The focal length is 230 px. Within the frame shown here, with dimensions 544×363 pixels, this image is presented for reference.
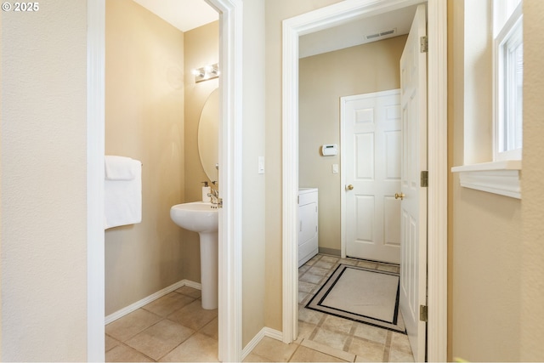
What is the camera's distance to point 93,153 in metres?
0.70

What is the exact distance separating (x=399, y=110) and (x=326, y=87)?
1.00m

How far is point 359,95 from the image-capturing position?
10.1 ft

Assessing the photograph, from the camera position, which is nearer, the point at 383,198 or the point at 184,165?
the point at 184,165

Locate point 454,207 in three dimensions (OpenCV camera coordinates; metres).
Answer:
(0.87, 0.12, 1.12)

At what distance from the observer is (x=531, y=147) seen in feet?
0.97

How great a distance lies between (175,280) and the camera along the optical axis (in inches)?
91.9

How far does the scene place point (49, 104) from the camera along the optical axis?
2.00 ft

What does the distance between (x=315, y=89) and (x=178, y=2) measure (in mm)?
2005

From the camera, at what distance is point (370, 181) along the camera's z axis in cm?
309

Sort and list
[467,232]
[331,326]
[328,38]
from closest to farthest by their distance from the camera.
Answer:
[467,232]
[331,326]
[328,38]

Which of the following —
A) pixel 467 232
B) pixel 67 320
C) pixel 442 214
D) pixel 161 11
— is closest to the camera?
pixel 67 320

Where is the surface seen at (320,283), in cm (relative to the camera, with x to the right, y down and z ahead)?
(50, 106, 244)

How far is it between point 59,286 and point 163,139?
1809 mm

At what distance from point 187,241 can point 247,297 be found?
1.15 metres

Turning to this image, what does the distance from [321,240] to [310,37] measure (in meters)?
2.67

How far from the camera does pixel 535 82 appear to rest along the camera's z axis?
0.95ft

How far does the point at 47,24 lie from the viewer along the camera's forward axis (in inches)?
24.0

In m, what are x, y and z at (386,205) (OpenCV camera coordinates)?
(1.46, 0.30, 3.00)

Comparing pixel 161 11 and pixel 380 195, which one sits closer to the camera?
pixel 161 11

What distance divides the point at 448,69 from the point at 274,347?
1.89 m

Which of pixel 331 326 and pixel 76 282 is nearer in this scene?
pixel 76 282

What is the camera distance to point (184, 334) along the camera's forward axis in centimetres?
166
